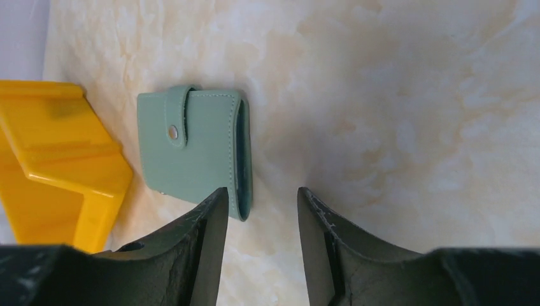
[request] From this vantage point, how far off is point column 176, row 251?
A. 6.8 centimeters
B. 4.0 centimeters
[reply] A.
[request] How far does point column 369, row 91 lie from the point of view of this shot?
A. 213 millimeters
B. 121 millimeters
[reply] B.
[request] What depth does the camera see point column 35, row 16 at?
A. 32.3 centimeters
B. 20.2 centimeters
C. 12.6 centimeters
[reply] A.
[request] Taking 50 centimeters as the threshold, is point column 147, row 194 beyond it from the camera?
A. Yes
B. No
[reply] B.
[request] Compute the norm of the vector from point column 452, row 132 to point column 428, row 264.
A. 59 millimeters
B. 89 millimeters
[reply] B.
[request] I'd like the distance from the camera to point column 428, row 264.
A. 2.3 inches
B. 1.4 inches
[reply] B.
